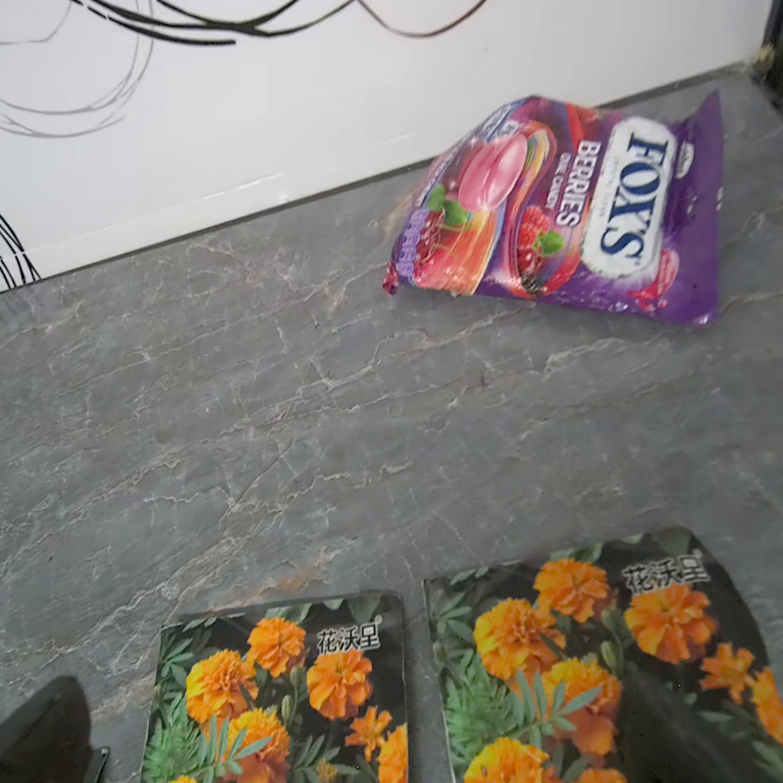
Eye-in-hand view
Do I correct left or right to get aligned with the flower-field packet located at (277, 749)?
Going by the photo, left.
Guess how far the flower-field packet located at (277, 749) is from the lens. Answer in centimeters.
The depth is 21.1 centimetres.
In the wrist-mounted camera's frame, is an up or a down shift needed to point at the flower-field packet located at (277, 749)?
It's down.
